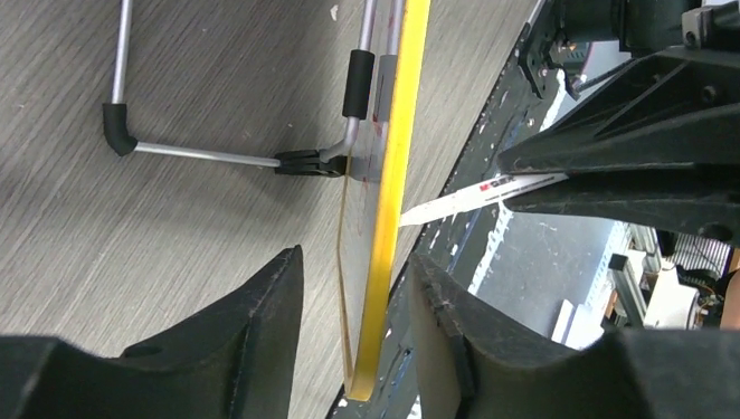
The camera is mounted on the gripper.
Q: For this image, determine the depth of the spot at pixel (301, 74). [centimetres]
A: About 31.0 centimetres.
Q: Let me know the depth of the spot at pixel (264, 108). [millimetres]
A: Roughly 296 millimetres.
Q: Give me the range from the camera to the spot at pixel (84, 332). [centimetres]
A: 24.2 centimetres.
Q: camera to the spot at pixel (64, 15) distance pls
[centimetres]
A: 21.1 centimetres.
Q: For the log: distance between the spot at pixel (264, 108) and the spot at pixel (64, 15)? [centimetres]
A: That's roughly 11.4 centimetres.
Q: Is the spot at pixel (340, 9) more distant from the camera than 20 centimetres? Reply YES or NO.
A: YES
